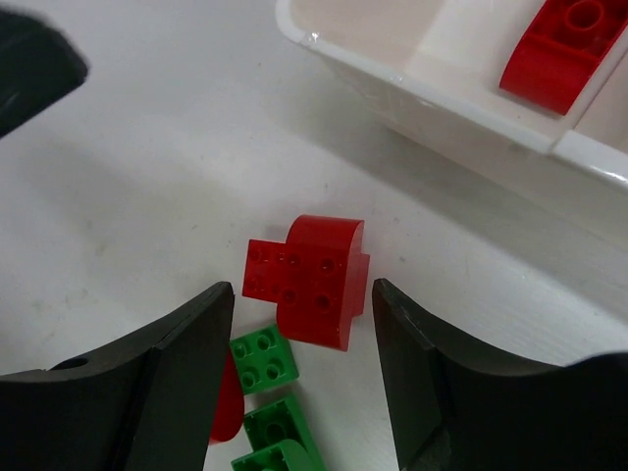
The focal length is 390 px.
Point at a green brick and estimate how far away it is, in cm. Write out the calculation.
Location: (262, 353)
Edges: (255, 332), (272, 387)
Span in pixels = sqrt((272 - 255)^2 + (387 - 332)^2) = 58 px
Physical span ≈ 3.1 cm
Depth = focal length * physical span / span in pixels = 390 * 3.1 / 58 = 20.8 cm
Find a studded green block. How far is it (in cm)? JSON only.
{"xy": [287, 455], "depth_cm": 17.8}
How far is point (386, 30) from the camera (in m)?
0.176
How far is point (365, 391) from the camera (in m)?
0.199
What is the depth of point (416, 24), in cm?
19.1
